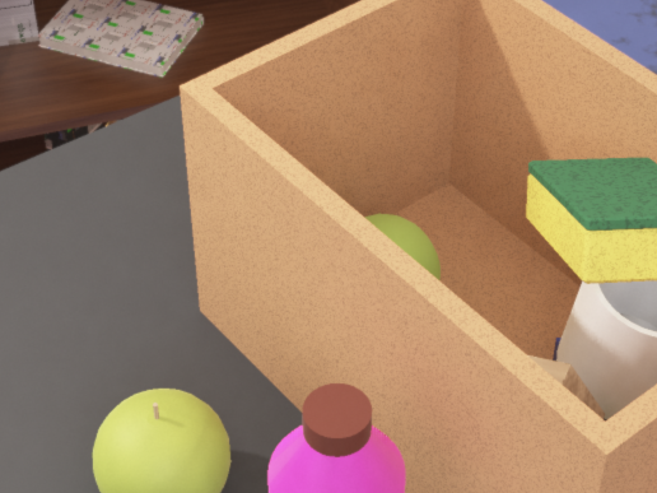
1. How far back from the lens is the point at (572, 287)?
87 cm
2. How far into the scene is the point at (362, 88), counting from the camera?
82 cm
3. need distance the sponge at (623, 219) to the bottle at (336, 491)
17 cm
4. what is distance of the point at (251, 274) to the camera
78 cm
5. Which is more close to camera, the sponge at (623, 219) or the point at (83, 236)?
The sponge at (623, 219)
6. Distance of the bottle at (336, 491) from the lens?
63 cm
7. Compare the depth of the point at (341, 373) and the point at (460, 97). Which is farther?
The point at (460, 97)
